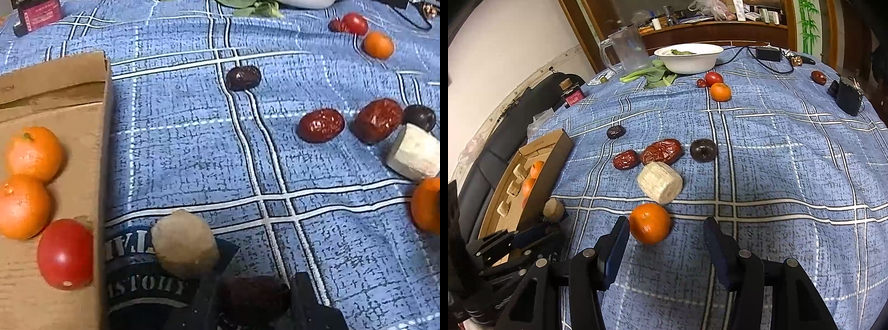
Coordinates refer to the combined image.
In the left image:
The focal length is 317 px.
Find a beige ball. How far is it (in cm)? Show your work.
Position in the image: (184, 242)
Edges: (173, 212), (196, 277)
Apparent span = √((196 − 173)² + (277 − 212)²) = 69 px
Actual span ≈ 3.1 cm
Distance = focal length × actual span / apparent span = 317 × 3.1 / 69 = 14.2 cm
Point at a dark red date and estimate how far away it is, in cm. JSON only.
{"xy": [254, 299], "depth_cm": 11.4}
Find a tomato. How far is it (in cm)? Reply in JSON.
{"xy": [65, 254], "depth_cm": 11.0}
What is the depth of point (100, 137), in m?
0.148
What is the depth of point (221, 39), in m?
0.271
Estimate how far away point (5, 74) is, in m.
0.164
